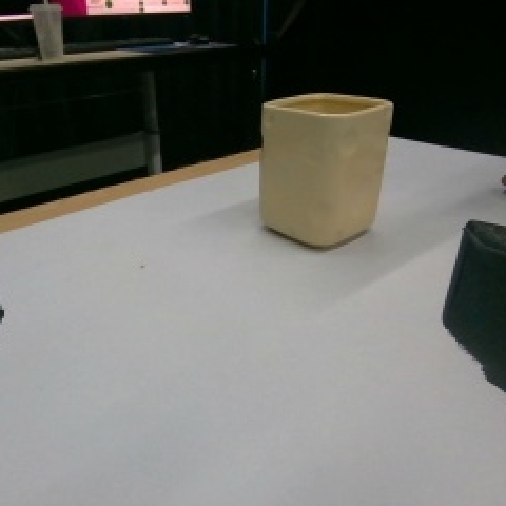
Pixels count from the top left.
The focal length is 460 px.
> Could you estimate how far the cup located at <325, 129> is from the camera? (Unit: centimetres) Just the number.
33.0
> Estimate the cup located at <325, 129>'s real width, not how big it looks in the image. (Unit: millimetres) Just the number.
99
